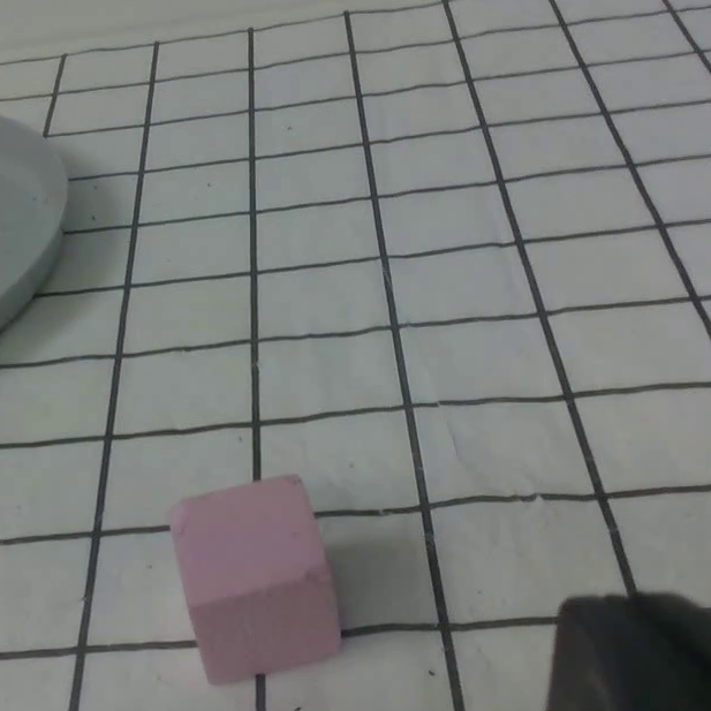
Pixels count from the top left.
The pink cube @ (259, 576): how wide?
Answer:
Around 3.4 centimeters
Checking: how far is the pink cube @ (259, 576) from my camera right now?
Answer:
Around 24.3 centimeters
